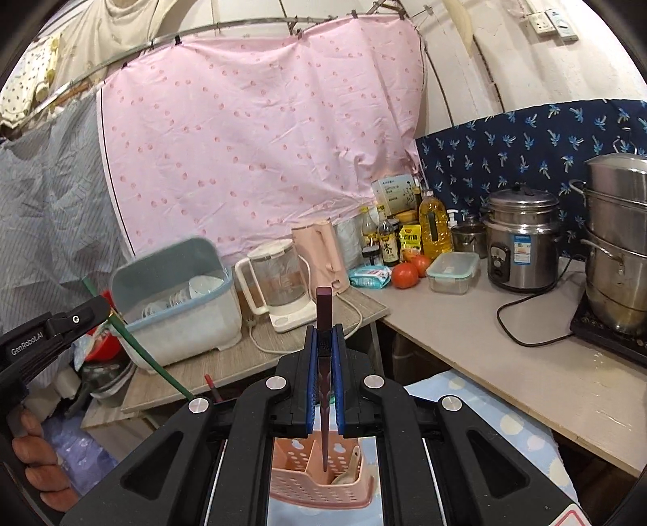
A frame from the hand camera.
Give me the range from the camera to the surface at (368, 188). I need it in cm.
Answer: 106.8 cm
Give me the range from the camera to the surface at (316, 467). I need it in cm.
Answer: 24.3 cm
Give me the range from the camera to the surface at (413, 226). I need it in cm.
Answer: 90.0 cm
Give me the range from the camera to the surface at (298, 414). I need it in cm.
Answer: 6.5 cm
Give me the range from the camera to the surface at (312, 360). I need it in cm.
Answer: 9.0 cm
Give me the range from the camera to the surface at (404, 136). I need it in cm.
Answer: 100.2 cm
